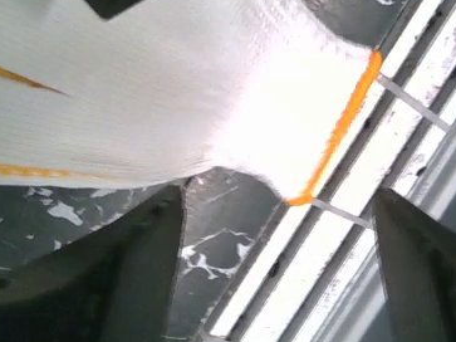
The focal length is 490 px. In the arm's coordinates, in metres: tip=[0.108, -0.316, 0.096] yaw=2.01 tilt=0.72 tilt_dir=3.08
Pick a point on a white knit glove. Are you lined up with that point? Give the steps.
White knit glove: pixel (27, 89)
Spot straight below the gripper: (212, 138)
Gap right in the picture ≈ -0.071 m
Gap up in the picture ≈ 0.027 m
Picture right, in the arm's axes = (cos(yaw), sin(yaw)) = (cos(2.01), sin(2.01)) = (-0.425, 0.905)
Picture up, in the arm's axes = (-sin(yaw), cos(yaw)) = (-0.905, -0.425)
Move = gap right × picture right + gap up × picture up = -0.071 × (-0.425, 0.905) + 0.027 × (-0.905, -0.425) = (0.006, -0.076) m
New position = tip + move = (0.108, -0.316) + (0.006, -0.076) = (0.114, -0.392) m
Length of the move = √(0.006² + (-0.076)²) = 0.076 m
Lined up (within 0.02 m)? 0.076 ≥ 0.02, so no
